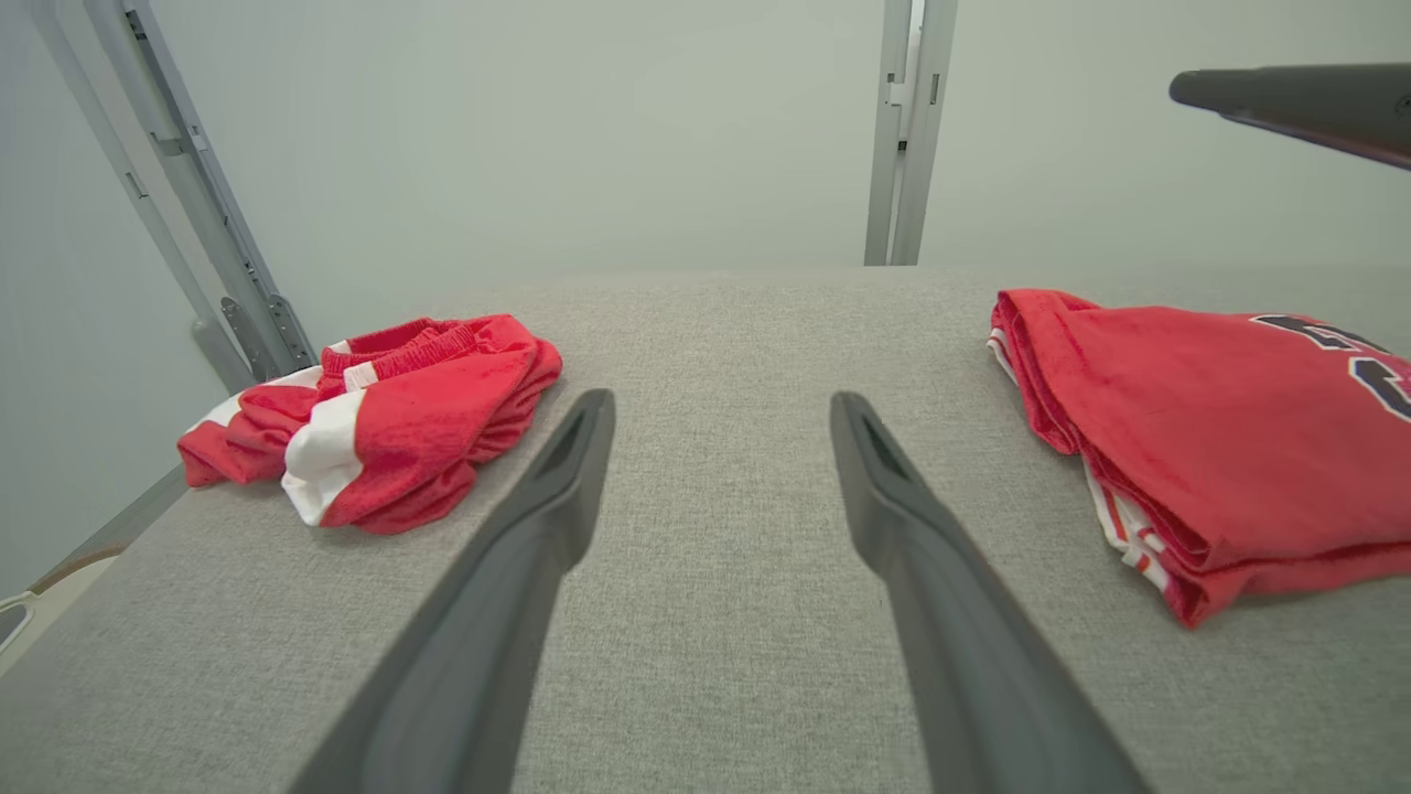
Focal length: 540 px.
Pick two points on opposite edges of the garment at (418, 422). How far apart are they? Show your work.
Actual span: about 22.5 cm
Opposite edges: (195, 487), (549, 385)
Span in the image = sqrt((549 - 195)^2 + (487 - 385)^2) = 368 px
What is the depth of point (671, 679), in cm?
19.7
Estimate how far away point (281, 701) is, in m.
0.200
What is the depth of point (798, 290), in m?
0.447
